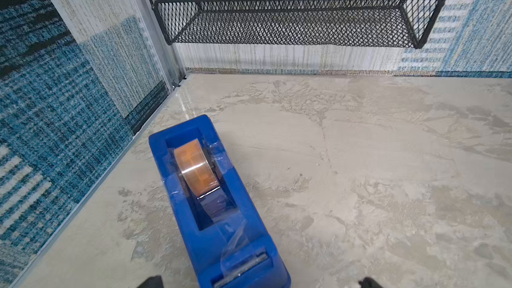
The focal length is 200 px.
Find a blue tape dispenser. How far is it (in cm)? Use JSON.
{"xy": [219, 216], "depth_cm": 14.4}
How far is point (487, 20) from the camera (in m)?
0.307
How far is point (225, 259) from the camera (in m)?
0.111
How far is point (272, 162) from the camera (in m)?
0.246
